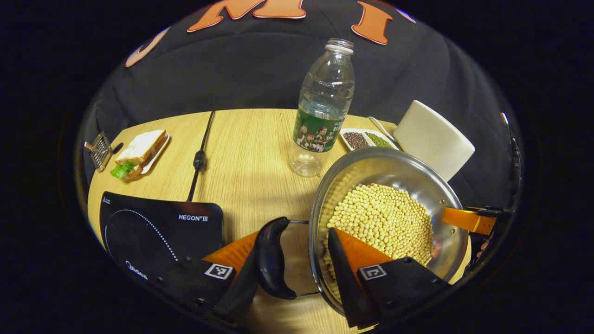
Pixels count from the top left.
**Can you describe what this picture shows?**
A wide-angle view of a wooden table holding a metal pot of yellowish beans, a plastic bottle, a sandwich and a black cooktop, with gripper fingers in the foreground.

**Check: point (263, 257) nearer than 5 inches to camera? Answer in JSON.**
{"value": true}

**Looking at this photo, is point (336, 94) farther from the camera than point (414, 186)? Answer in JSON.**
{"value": false}

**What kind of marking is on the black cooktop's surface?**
A curved line and white lettering.

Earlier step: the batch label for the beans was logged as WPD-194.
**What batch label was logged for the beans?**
WPD-194

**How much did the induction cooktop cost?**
Can't tell from the photo.

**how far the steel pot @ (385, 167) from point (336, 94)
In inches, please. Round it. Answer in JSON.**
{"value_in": 6}

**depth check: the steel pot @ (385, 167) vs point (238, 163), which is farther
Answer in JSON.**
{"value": "point (238, 163)"}

